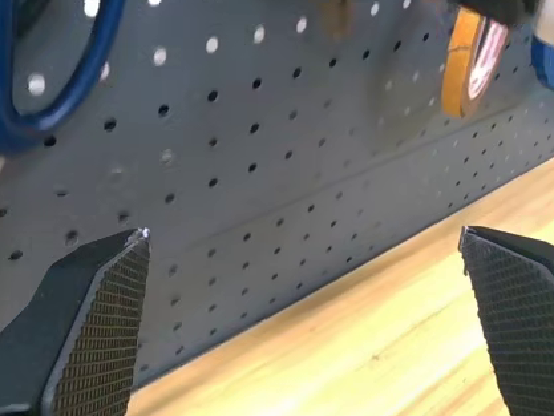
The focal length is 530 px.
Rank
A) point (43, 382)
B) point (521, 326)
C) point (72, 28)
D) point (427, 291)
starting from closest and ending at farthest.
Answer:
point (43, 382), point (521, 326), point (72, 28), point (427, 291)

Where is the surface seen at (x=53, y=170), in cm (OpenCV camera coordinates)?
(-8.7, -1.4, 20.1)

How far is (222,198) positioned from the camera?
27.3 centimetres

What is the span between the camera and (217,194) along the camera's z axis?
0.27 meters

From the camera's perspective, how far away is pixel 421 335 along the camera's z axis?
363 mm

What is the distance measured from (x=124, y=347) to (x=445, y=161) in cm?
35.7

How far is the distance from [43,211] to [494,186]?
412mm

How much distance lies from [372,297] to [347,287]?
2.0cm

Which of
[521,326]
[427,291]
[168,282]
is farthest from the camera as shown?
[427,291]

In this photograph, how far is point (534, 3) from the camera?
0.472ft

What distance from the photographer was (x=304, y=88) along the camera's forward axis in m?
0.26

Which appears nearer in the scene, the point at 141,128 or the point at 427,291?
the point at 141,128

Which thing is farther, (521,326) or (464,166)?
(464,166)

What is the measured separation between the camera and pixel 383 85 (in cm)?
30.1

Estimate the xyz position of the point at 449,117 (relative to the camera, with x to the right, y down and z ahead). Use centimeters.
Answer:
(12.2, -6.4, 37.1)

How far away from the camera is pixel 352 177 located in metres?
0.34

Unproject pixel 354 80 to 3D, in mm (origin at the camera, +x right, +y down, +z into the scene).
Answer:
(41, -69, 283)

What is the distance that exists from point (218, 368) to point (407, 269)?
167mm

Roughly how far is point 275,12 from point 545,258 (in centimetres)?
17.3

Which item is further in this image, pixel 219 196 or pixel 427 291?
pixel 427 291

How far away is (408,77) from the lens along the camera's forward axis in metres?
0.31

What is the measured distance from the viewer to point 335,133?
300mm

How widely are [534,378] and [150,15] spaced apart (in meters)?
0.17
